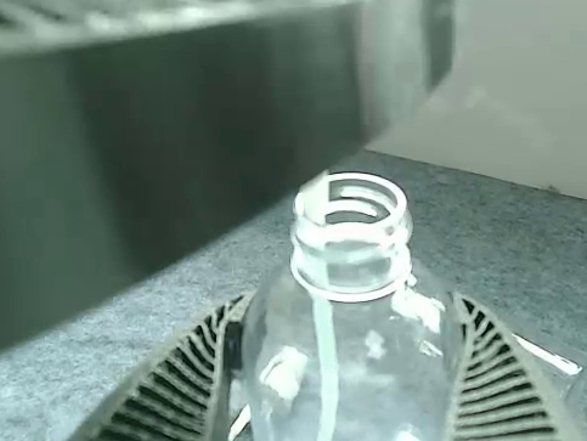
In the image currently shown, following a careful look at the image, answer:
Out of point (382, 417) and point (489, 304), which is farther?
point (489, 304)

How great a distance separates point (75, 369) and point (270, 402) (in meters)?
0.199

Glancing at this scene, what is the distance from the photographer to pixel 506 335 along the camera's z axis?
4.06 inches

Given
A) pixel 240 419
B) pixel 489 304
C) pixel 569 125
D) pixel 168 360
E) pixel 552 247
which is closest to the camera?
pixel 168 360

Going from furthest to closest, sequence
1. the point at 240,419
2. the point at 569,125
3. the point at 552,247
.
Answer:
the point at 569,125 → the point at 552,247 → the point at 240,419

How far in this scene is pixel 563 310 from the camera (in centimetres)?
32.0

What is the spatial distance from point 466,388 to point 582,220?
36.3cm

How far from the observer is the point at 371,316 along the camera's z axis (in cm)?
10.7

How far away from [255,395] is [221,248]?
25.9cm

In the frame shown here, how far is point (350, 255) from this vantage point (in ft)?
0.346

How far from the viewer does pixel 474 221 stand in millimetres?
402

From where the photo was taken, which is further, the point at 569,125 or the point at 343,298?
the point at 569,125

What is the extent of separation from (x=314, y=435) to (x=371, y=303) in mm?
30

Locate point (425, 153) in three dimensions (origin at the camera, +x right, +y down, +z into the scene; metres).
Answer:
(0.118, -0.060, 0.479)

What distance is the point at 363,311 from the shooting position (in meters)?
0.107

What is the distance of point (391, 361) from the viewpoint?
10.7 cm

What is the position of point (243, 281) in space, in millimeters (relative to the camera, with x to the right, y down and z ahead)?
(-31, 37, 343)

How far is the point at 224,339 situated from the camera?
111mm

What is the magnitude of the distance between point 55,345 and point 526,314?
261mm

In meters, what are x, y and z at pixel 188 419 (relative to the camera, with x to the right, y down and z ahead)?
(-0.017, 0.032, 0.092)

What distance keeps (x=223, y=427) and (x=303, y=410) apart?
2.1 cm

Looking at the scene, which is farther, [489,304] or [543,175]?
[543,175]

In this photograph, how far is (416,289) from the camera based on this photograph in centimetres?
11.2
